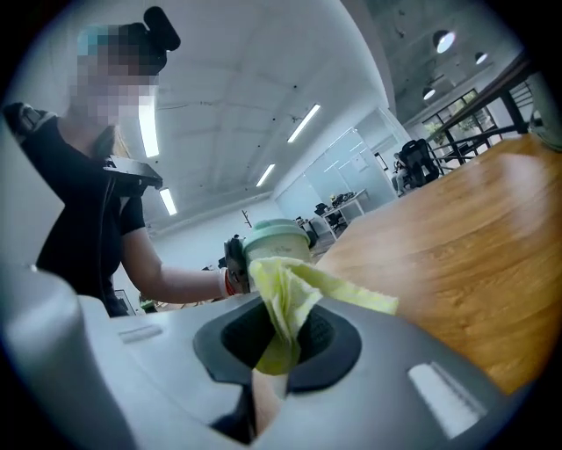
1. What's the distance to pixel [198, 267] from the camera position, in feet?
12.7
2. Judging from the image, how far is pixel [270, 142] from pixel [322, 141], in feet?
5.5
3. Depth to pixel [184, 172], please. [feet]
10.6
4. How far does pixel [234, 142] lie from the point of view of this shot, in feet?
11.0
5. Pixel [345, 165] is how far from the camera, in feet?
11.5
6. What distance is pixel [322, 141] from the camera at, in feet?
12.0
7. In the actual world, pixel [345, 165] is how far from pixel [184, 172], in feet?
15.5
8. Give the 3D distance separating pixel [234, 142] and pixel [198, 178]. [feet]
5.4
